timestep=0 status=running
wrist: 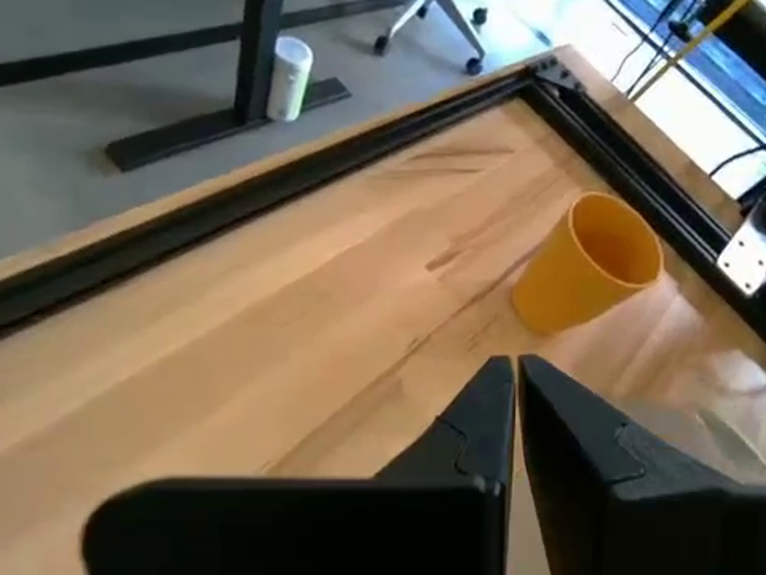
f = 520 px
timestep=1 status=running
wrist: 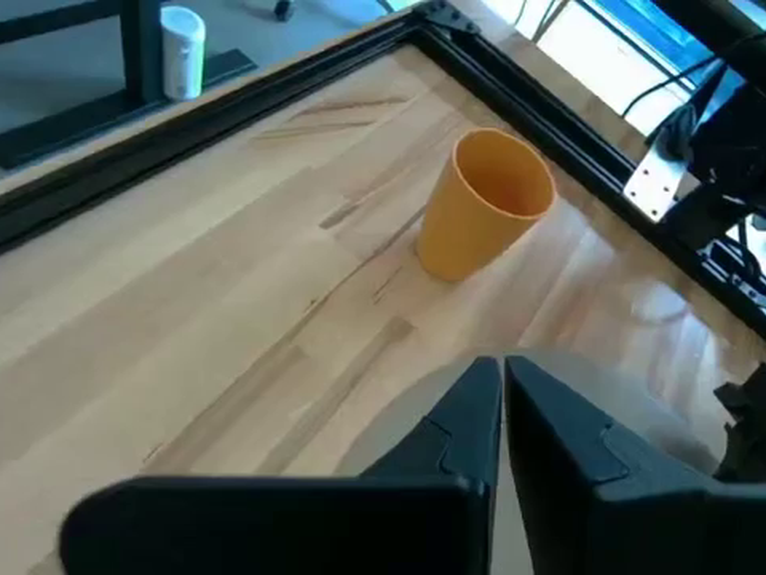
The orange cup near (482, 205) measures 6.9 centimetres across.
